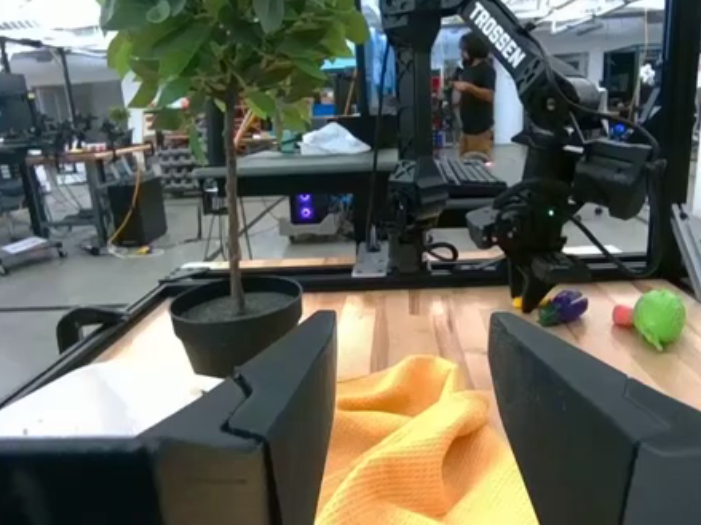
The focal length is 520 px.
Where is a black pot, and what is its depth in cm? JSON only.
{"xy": [225, 342], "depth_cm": 45.8}
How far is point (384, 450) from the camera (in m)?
0.329
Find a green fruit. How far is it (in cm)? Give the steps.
Pixel: (658, 315)
Endpoints: (641, 335), (679, 297)
Span in pixels = √((679 - 641)² + (335 - 297)²) = 54 px
True span ≈ 5.7 cm
Distance = focal length × true span / span in pixels = 520 × 5.7 / 54 = 54.9 cm
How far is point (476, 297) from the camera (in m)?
0.717
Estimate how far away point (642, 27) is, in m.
4.447
